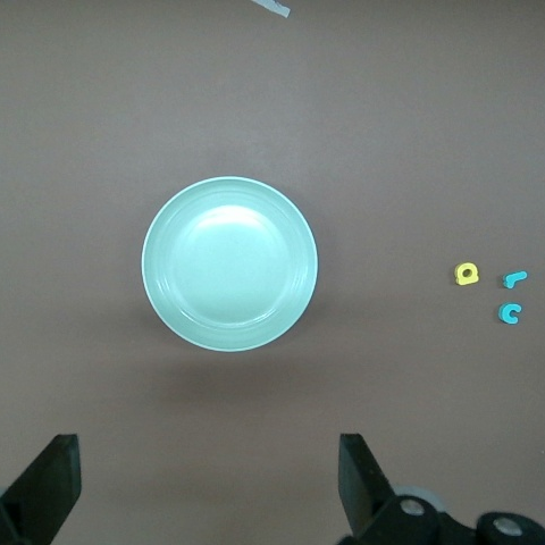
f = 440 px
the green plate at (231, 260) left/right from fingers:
right: 0.1cm
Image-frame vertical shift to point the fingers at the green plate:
up
